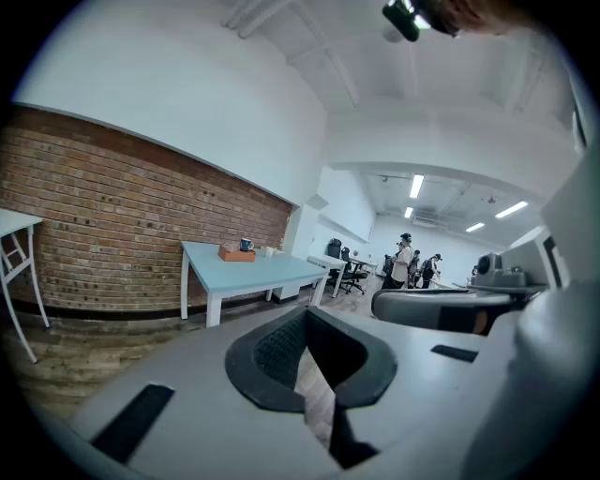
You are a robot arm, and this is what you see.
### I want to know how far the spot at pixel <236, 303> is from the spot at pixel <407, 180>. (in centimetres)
Around 421.2 cm.

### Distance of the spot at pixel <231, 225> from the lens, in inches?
It's about 51.1 in away.

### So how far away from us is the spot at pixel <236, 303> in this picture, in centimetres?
Roughly 150.2 cm.

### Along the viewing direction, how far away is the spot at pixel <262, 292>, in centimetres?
Roughly 182.4 cm.

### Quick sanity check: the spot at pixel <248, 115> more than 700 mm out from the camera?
Yep

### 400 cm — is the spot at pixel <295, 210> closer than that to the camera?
Yep

